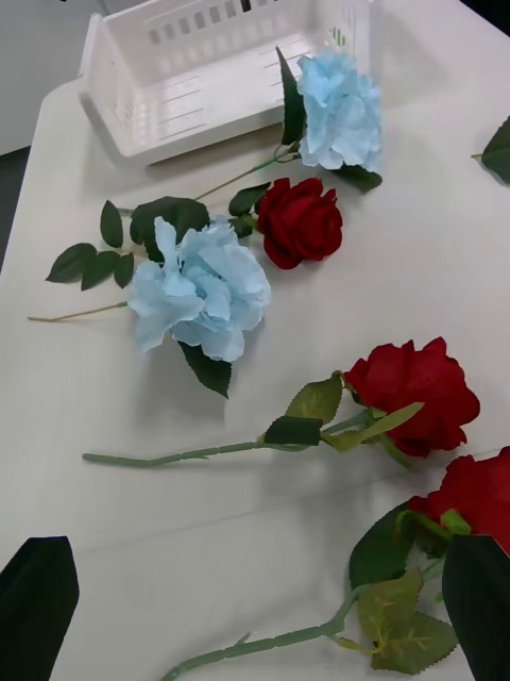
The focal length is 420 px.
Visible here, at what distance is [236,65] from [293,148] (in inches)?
11.11

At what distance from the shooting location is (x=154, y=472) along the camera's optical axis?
1.112 ft

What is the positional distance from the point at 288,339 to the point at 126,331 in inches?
6.70

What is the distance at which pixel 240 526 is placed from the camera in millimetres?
301

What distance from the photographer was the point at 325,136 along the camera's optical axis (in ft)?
1.302

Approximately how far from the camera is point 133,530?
318 millimetres

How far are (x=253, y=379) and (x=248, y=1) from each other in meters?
0.626

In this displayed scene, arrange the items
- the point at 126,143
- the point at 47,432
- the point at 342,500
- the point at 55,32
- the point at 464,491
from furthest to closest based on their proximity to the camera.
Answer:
the point at 55,32
the point at 126,143
the point at 47,432
the point at 342,500
the point at 464,491

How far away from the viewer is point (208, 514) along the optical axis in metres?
0.311

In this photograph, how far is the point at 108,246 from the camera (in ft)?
1.679

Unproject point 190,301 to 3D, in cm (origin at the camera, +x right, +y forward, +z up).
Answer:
(-4.3, 30.7, 3.0)

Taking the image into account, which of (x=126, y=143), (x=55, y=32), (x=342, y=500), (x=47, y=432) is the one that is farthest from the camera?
(x=55, y=32)

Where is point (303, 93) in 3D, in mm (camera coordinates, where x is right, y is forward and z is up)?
(52, 399, 239)

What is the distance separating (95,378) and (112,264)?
150 millimetres

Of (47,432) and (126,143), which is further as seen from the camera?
(126,143)

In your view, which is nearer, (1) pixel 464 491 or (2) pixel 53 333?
(1) pixel 464 491

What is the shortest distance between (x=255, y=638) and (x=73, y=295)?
386 mm

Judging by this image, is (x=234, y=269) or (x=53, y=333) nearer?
(x=234, y=269)

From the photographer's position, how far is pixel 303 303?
393 mm

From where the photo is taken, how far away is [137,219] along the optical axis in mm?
466

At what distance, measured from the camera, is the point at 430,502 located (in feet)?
0.767

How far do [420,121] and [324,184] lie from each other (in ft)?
0.483

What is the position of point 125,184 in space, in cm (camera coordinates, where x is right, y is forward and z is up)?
(-17.2, 57.9, 21.9)
